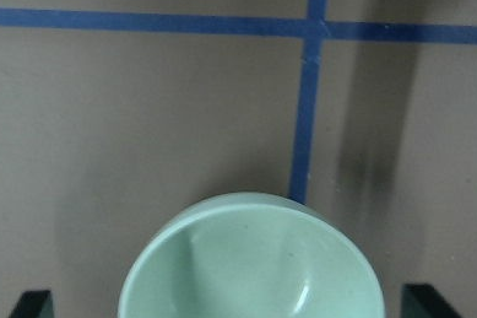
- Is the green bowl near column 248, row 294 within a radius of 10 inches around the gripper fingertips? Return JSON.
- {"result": true}
